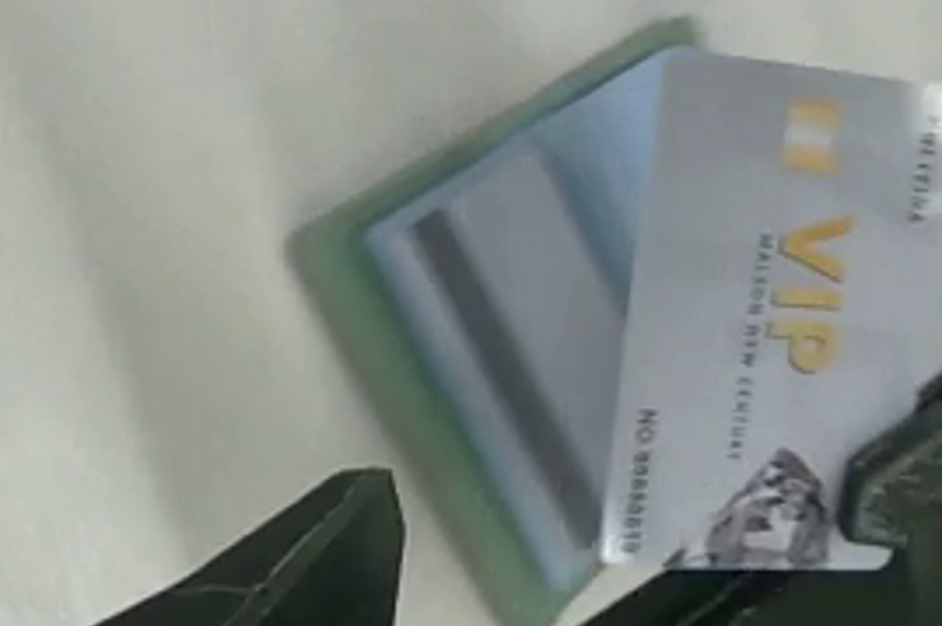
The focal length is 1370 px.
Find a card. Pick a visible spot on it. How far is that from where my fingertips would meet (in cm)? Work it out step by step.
Where the fingertips would meet: pixel (646, 518), depth ≈ 14.9 cm
Card: pixel (796, 215), depth ≈ 21.6 cm
Forward = object depth − fingertip depth = 21.6 − 14.9 = 6.7 cm
Right of the fingertips ≈ 2.4 cm
Down from the fingertips ≈ -3.9 cm
Distance = √(forward² + right² + down²) = √(6.7² + 2.4² + (-3.9)²) = 8.1 cm
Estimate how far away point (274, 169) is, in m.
0.28
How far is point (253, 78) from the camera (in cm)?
28.5
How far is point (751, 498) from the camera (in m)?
0.22
